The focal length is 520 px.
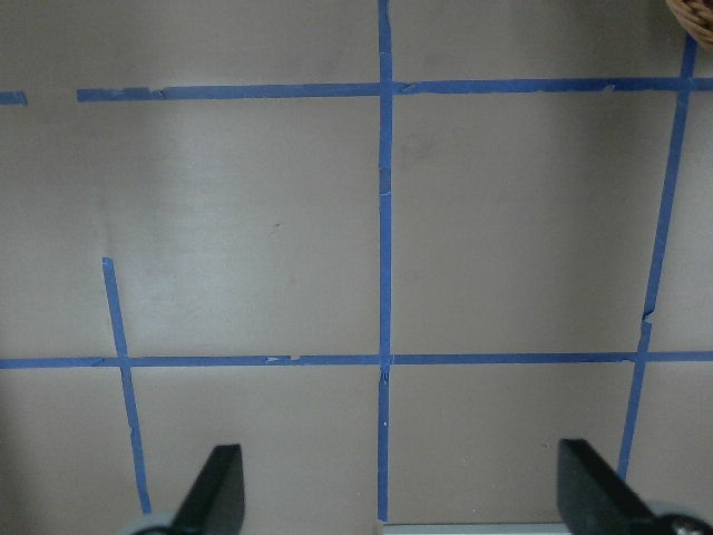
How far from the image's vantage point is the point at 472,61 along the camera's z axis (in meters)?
0.40

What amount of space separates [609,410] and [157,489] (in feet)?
1.49

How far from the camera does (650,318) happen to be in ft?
1.52

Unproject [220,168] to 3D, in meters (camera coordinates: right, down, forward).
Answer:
(-0.115, -0.082, 0.430)

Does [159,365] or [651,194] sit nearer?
[651,194]

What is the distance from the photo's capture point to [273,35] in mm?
399

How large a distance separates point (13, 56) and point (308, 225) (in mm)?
267

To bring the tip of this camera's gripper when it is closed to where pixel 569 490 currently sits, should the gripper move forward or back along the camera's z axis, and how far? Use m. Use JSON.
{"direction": "back", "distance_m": 0.024}

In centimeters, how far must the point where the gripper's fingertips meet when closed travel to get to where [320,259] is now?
30.2

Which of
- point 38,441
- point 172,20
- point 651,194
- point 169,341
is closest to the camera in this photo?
point 172,20

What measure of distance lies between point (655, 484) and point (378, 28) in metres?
0.51

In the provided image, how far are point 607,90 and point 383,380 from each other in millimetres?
310

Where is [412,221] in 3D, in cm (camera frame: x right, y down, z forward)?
(4.6, -3.9, 44.0)

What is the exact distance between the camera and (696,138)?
1.368 feet

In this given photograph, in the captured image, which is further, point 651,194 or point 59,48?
point 651,194

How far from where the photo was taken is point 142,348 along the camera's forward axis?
481mm

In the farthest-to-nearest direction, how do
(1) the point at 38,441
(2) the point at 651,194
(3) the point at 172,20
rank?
1. (1) the point at 38,441
2. (2) the point at 651,194
3. (3) the point at 172,20

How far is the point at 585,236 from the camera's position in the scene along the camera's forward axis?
1.453ft

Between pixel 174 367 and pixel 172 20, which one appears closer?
pixel 172 20

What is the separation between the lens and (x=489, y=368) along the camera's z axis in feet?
1.58

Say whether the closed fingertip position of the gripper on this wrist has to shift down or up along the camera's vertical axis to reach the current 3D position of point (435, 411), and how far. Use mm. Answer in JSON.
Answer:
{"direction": "down", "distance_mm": 80}

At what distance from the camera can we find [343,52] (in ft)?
1.32

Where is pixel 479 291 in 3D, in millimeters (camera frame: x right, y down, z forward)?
(107, 21, 459)

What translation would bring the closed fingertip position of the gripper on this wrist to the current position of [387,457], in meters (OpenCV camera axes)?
(0.016, 0.130, 0.352)

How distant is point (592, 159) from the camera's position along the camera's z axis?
1.389 feet

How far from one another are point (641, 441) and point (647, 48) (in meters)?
0.36

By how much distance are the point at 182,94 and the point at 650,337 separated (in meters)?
0.46
